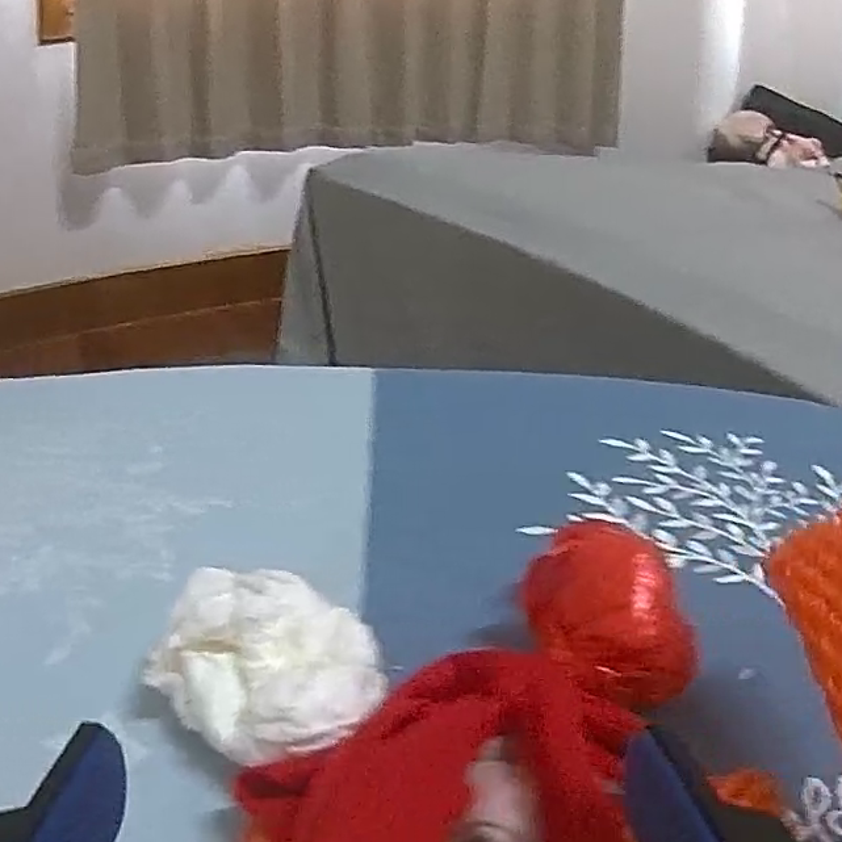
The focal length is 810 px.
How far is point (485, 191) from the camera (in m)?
1.236
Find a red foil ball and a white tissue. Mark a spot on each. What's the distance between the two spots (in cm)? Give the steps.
Red foil ball: pixel (600, 599), depth: about 22.4 cm
White tissue: pixel (264, 670), depth: about 21.2 cm
Gap across the image: about 9.5 cm
Depth gap = 22.4 - 21.2 = 1.2 cm
Total distance = sqrt(gap across the image^2 + depth gap^2) = sqrt(9.5^2 + 1.2^2) = 9.6 cm
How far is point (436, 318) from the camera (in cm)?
126.7
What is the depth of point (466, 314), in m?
1.185
